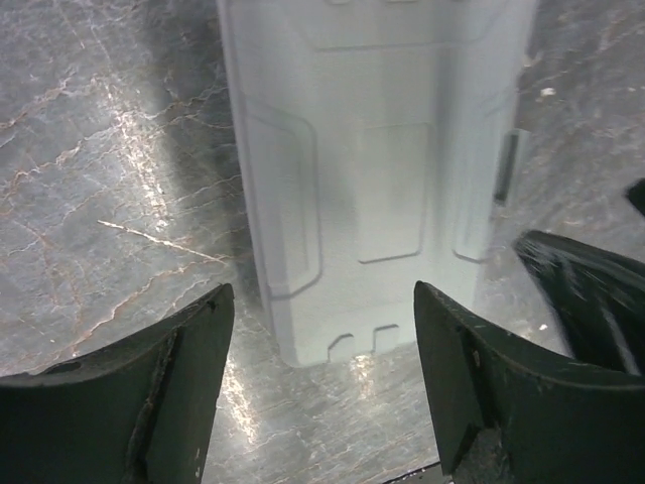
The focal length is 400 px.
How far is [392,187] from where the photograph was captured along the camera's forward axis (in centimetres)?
17.2

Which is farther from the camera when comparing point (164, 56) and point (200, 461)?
point (164, 56)

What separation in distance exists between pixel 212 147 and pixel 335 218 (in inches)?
2.84

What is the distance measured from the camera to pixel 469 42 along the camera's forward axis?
0.151 meters

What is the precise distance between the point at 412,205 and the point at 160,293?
0.146 m

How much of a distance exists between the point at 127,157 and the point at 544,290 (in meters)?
0.195

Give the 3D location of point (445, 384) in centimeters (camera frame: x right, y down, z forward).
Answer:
(3.3, 4.0, 11.0)

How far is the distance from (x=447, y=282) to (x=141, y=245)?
0.534 ft

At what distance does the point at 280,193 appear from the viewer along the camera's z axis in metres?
0.163

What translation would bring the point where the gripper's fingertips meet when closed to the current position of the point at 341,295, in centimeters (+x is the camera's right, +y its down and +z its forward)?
(0.8, 0.6, 4.5)

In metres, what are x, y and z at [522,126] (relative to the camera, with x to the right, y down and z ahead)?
(0.116, -0.070, 0.235)

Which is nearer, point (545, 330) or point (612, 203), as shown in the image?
point (612, 203)

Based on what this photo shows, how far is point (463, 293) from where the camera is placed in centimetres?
22.0

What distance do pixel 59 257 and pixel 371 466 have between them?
0.318 m

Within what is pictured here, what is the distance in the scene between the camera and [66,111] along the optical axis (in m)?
0.167

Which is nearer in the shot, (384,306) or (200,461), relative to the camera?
(200,461)

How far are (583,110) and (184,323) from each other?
262 mm

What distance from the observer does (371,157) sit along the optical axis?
16.2 centimetres

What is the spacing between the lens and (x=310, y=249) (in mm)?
176

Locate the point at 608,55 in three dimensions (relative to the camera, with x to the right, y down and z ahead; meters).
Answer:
(0.164, -0.110, 0.229)

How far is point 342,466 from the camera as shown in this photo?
35.5cm

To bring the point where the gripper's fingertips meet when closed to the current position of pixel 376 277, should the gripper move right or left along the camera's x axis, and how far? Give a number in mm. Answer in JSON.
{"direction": "right", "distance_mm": 26}

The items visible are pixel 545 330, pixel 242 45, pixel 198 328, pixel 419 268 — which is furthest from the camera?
pixel 545 330

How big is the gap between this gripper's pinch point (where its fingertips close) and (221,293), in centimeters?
3.8

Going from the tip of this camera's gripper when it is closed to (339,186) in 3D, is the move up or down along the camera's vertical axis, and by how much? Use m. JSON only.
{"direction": "up", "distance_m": 0.043}

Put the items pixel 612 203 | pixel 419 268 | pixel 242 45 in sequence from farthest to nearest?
pixel 612 203, pixel 419 268, pixel 242 45

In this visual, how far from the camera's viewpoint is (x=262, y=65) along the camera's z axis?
141 mm
